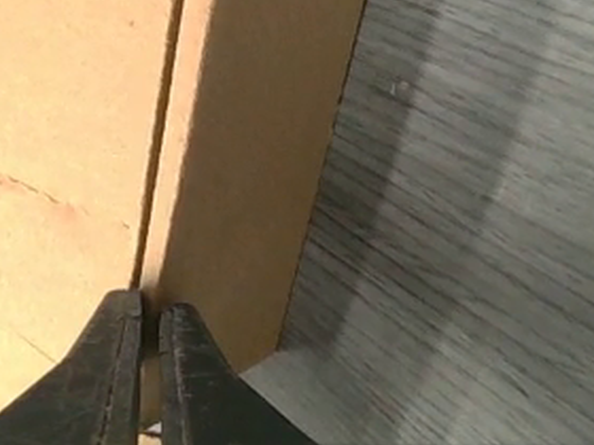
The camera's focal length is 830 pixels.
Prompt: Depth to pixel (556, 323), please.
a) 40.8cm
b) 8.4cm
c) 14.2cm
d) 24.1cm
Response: c) 14.2cm

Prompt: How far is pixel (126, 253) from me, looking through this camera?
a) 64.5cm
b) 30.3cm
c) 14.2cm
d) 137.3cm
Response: c) 14.2cm

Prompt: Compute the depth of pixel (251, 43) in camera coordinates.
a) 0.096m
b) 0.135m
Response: b) 0.135m

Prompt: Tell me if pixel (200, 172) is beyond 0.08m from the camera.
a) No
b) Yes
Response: b) Yes

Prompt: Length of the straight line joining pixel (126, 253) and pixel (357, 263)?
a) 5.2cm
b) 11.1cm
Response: a) 5.2cm

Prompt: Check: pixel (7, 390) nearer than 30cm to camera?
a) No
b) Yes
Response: b) Yes

